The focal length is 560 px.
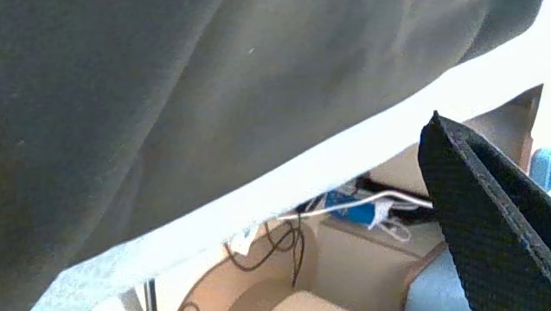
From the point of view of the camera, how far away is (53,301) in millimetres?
231

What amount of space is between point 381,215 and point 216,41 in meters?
1.35

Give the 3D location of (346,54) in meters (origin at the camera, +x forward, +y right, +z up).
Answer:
(0.256, 0.029, 0.043)

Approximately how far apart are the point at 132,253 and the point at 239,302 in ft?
3.49

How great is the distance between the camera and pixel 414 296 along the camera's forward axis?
138.0 centimetres

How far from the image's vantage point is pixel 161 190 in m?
0.19

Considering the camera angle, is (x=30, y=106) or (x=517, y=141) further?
(x=517, y=141)

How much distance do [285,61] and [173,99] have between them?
62 mm

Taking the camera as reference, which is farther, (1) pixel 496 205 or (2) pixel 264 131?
(2) pixel 264 131

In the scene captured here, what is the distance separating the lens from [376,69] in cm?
28.5

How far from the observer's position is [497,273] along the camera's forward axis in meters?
0.10

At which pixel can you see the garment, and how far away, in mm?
[131,1], 133 mm

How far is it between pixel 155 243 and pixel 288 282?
3.917 ft

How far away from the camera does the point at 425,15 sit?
0.33 metres

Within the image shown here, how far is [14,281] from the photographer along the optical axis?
14.1 cm

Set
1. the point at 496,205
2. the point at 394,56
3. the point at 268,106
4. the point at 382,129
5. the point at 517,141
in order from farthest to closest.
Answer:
the point at 517,141 > the point at 382,129 > the point at 394,56 > the point at 268,106 > the point at 496,205

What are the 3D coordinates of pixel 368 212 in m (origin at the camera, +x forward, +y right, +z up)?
(1.487, 0.216, -0.139)

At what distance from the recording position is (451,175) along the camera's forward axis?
0.395 ft
